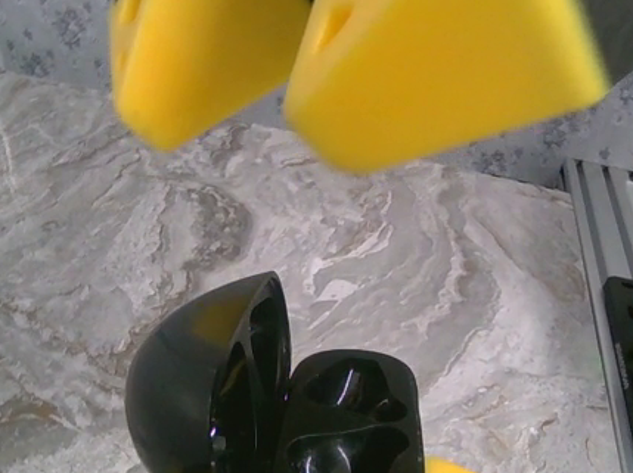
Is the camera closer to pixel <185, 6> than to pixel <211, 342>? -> no
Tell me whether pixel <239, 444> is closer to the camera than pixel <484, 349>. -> yes
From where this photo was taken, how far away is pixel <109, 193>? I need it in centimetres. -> 51.0 cm, roughly.
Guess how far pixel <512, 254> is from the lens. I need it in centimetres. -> It's about 50.6 cm away.
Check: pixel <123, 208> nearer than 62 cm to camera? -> yes
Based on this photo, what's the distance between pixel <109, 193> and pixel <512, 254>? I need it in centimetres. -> Best guess: 35.6 cm.
